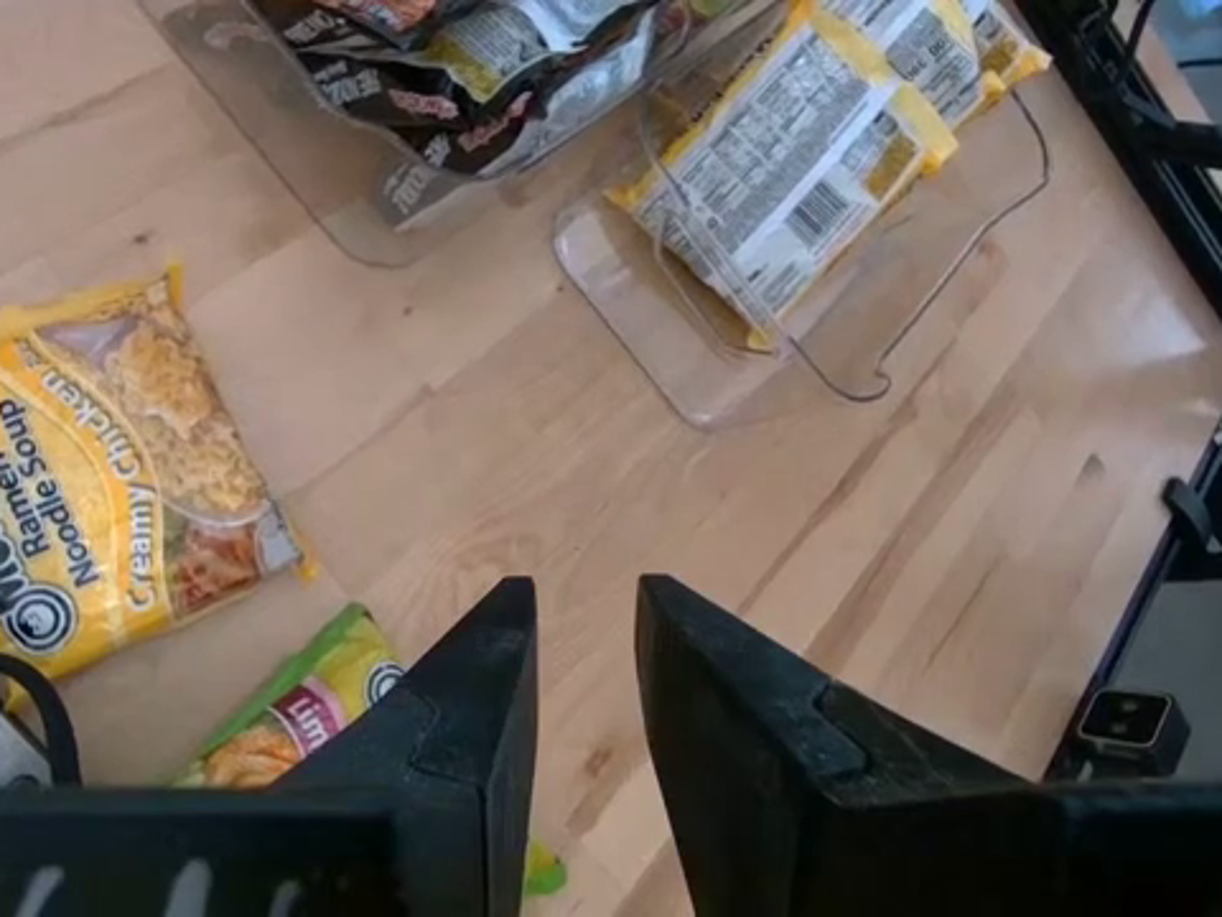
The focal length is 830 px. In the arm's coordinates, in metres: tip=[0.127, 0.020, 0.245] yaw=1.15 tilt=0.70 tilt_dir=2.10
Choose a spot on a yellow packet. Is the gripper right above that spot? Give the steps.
Yellow packet: at (80, 497)
Going straight down, the gripper lands at: (271, 631)
Offset right in the image ~ -0.073 m
Offset up in the image ~ 0.045 m
Image right, in the arm's axes = (cos(yaw), sin(yaw)) = (cos(1.15), sin(1.15)) = (0.408, 0.913)
Image up, in the arm's axes = (-sin(yaw), cos(yaw)) = (-0.913, 0.408)
Move = offset right * image right + offset up * image up = -0.073 * (0.408, 0.913) + 0.045 * (-0.913, 0.408) = (-0.071, -0.048) m
Goal = tip + move = (0.127, 0.020) + (-0.071, -0.048) = (0.056, -0.028) m
Distance to move = sqrt((-0.071)**2 + (-0.048)**2) = 0.086 m
Lined up (within 0.02 m)? 0.086 >= 0.02, so no
